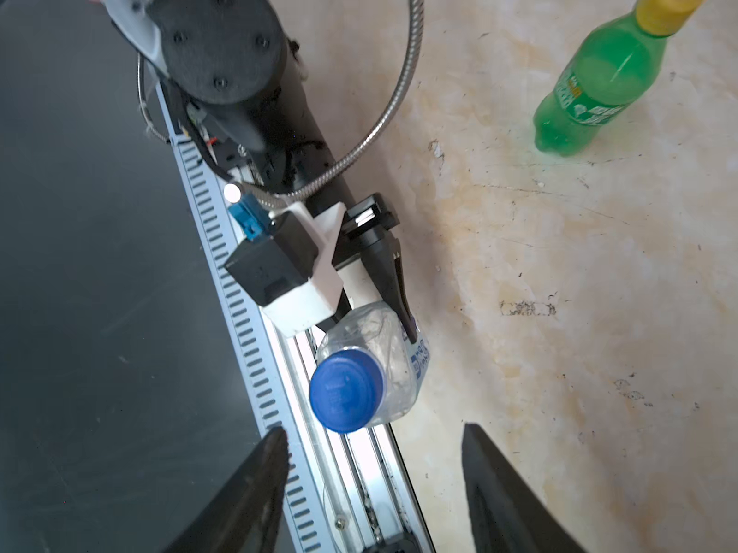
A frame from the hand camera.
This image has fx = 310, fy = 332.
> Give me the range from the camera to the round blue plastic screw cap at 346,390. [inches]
5.4
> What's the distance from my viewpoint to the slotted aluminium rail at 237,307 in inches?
14.1
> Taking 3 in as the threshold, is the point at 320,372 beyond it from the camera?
yes
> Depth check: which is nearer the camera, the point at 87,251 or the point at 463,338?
point at 463,338
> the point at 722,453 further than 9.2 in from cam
yes
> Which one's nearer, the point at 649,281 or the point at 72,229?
point at 649,281
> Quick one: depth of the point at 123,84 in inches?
15.9
